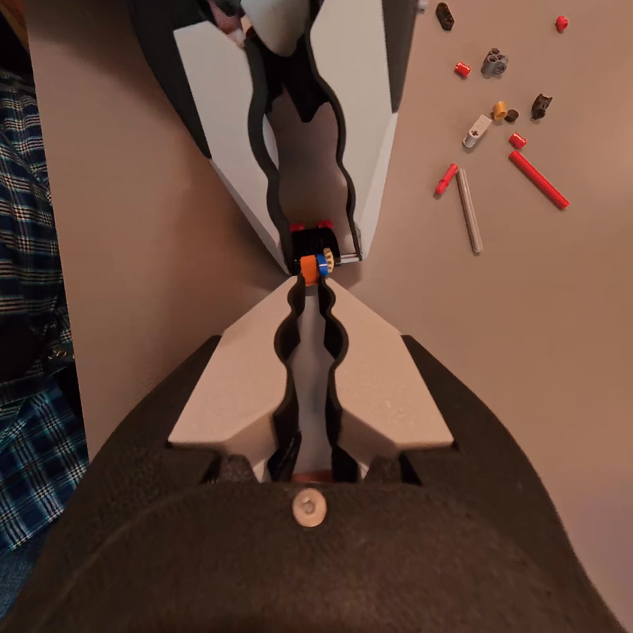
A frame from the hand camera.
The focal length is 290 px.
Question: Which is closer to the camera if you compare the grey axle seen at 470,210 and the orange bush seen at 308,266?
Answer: The orange bush.

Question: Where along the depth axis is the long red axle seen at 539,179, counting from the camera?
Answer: 179 mm.

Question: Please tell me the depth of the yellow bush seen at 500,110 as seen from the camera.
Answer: 186 mm.

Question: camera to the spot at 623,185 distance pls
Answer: 187 mm.

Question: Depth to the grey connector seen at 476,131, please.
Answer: 181 mm.

